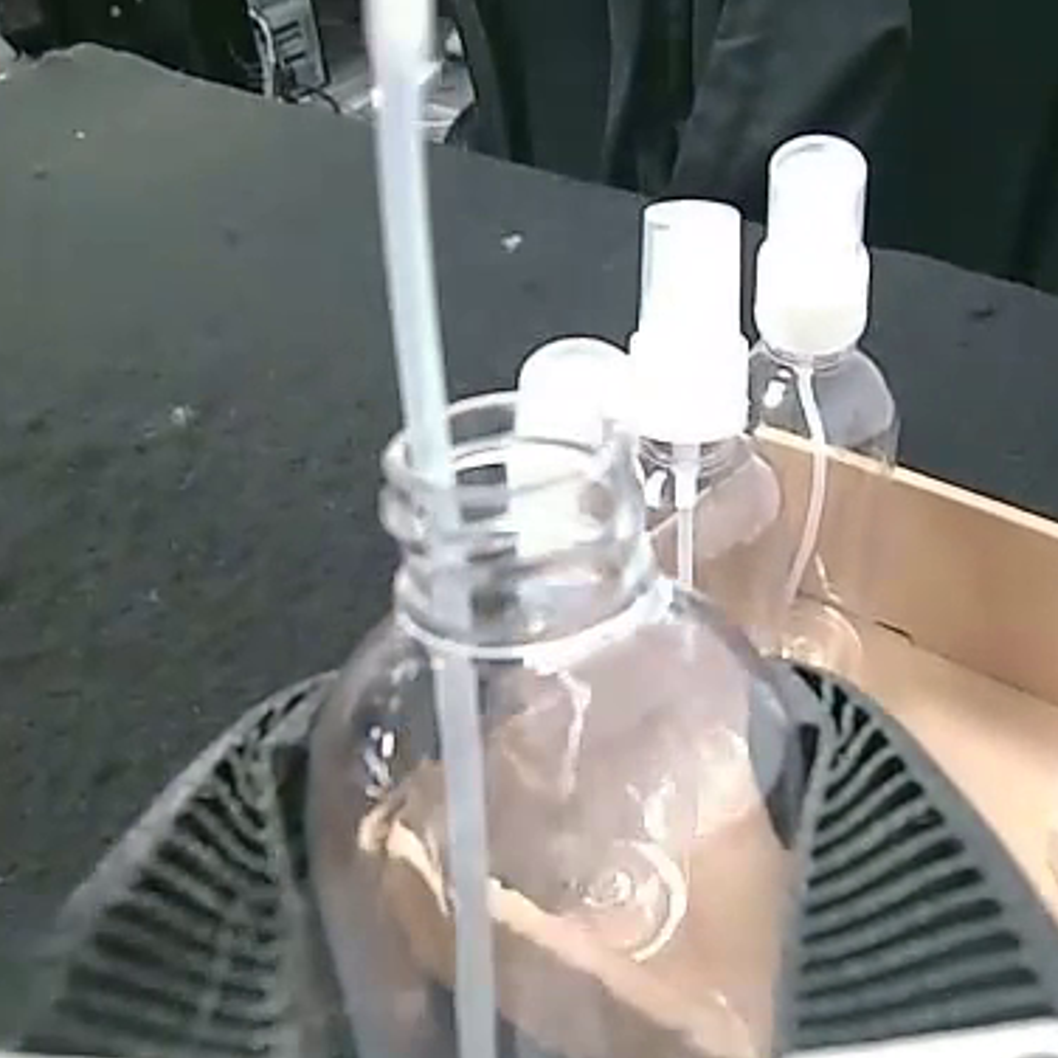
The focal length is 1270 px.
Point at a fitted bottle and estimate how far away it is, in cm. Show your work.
Position in the image: (631, 842)
Endpoints: (314, 776), (795, 785)
Size in pixels = √((795 − 314)² + (785 − 776)²) = 481 px
True size ≈ 4.0 cm
Distance from the camera = focal length × true size / size in pixels = 1270 × 4.0 / 481 = 10.6 cm
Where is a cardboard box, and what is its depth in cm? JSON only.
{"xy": [994, 595], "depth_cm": 30.5}
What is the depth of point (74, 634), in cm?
33.6
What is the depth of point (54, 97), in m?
0.59
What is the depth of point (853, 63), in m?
0.47
